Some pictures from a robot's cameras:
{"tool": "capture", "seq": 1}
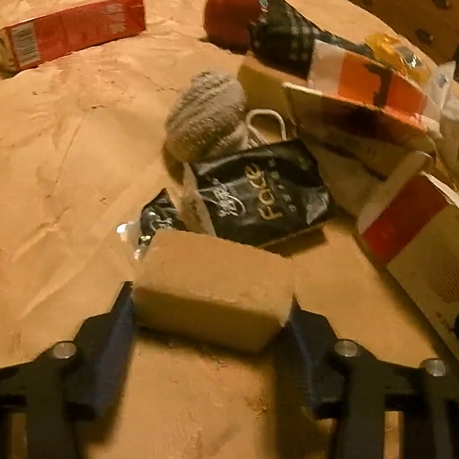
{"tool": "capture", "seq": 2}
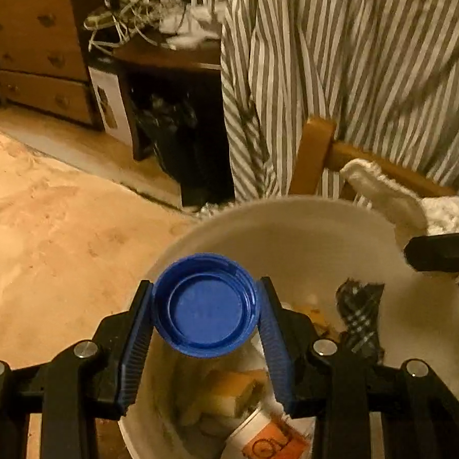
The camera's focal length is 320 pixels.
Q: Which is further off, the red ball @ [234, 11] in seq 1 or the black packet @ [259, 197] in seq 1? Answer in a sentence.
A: Between the black packet @ [259, 197] in seq 1 and the red ball @ [234, 11] in seq 1, the one that lies farther from the camera is the red ball.
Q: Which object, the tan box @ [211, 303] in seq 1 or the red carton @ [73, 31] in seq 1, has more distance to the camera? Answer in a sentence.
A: Of the tan box @ [211, 303] in seq 1 and the red carton @ [73, 31] in seq 1, the one farther from the camera is the red carton.
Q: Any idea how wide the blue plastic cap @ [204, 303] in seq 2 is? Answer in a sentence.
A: The blue plastic cap @ [204, 303] in seq 2 has a width of 4.0 centimetres.
